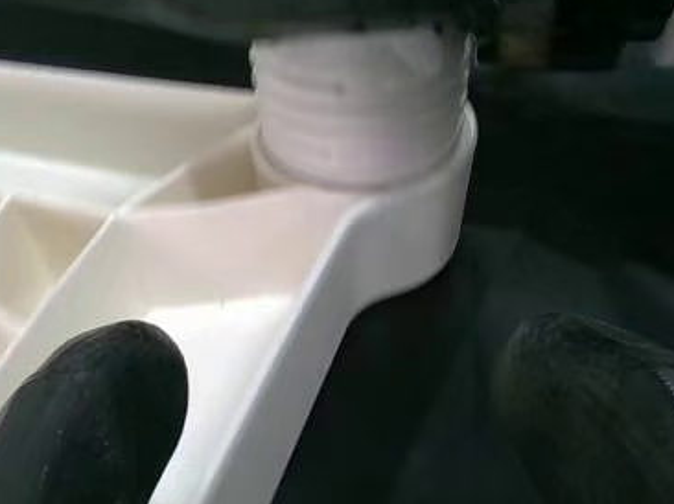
- how much deeper in the frame is the point at <426, 111> than the point at <656, 475>
In inches, please. Answer in JSON.
- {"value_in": 2.9}
- In this picture, how far from the camera is the corner socket located at <356, 127>? In inches, please. Answer in JSON.
- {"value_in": 5.5}
- depth from camera for the point at <15, 194>
In inches, please. Answer in JSON.
- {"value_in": 6.4}
- Measure the point at <426, 111> to the corner socket located at <356, 127>, straight line. In inches, please. Answer in JSON.
- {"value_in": 0.5}
- The point at <361, 319> is how far from the point at <658, 252>? In inches, please. Answer in JSON.
- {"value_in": 2.8}
- Please tell me the depth of the point at <597, 429> as seen from the camera. In inches, please. Answer in JSON.
- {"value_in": 3.0}
- Depth of the point at <658, 252> from the viewer? In inches, please. Answer in JSON.
- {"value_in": 7.0}
- Which is nearer to the camera, would you say: the point at <299, 341> or the point at <361, 319>? Answer in JSON.
- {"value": "point at <299, 341>"}
